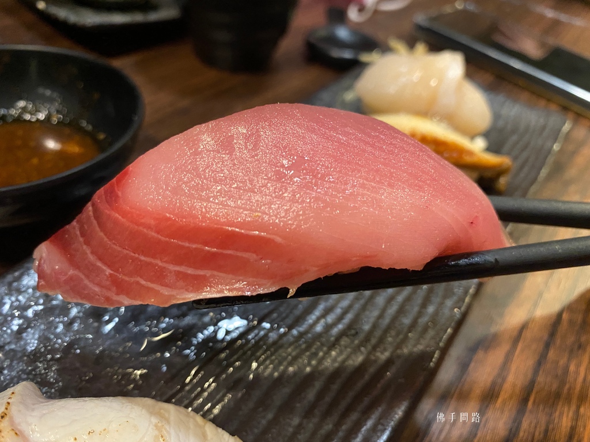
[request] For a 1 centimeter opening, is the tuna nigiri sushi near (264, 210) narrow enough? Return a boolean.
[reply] false
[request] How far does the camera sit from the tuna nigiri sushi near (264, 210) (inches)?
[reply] around 3.5 inches
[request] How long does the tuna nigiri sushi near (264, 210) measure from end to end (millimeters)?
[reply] around 72 millimeters
